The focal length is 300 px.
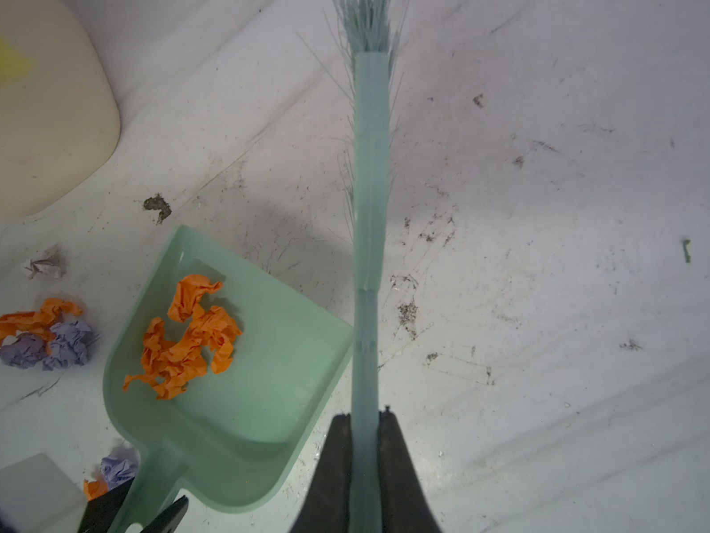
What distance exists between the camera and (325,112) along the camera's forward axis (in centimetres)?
26.0

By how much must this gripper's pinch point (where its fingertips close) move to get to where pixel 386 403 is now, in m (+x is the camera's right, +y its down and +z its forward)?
(0.024, 0.054, 0.146)

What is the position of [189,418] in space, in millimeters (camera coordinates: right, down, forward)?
(-118, 101, 220)

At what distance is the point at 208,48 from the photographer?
0.935ft

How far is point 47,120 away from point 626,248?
45.1cm

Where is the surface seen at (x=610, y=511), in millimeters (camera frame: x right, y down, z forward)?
(178, 159, 208)

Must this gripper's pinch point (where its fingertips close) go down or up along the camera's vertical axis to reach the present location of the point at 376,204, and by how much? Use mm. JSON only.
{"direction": "up", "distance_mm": 65}

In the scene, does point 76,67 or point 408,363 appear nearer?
point 408,363

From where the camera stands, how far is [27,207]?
301 millimetres

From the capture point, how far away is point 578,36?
0.721 ft

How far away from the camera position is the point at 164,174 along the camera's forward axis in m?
0.29

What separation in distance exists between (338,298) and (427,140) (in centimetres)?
14.2

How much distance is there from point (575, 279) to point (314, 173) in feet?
0.72

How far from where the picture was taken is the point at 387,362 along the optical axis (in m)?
0.24

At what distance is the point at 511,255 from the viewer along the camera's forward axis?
0.23 meters

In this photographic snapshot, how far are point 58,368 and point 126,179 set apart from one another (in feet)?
0.63

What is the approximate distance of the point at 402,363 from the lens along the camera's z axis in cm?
24.0

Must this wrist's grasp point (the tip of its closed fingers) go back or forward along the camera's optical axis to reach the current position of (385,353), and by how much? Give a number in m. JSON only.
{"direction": "forward", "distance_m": 0.148}

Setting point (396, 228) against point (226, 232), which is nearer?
point (396, 228)

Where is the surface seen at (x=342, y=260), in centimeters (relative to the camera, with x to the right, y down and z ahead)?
(-1.0, -0.5, 25.3)

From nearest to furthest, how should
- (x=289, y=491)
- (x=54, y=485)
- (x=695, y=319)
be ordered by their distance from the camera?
(x=54, y=485) → (x=695, y=319) → (x=289, y=491)

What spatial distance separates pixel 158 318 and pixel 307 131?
0.595ft

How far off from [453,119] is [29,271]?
0.42 m

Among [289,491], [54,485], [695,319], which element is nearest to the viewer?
[54,485]

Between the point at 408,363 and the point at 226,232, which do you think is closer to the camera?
the point at 408,363

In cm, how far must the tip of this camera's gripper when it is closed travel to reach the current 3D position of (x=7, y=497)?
12.5

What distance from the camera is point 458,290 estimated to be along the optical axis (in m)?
0.23
